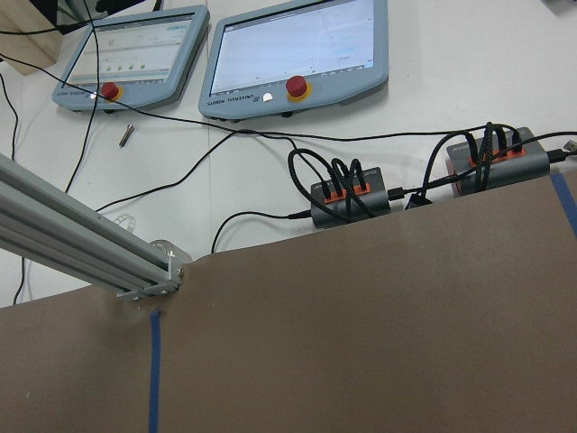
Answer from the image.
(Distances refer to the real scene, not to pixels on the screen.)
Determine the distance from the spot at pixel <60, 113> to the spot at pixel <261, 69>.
17.7 inches
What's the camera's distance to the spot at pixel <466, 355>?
13.1 inches
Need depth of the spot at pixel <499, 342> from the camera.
12.9 inches
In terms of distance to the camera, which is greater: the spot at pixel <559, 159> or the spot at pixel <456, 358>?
the spot at pixel <559, 159>
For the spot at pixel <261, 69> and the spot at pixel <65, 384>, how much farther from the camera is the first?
8.4 inches
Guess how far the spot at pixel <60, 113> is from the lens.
32.6 inches
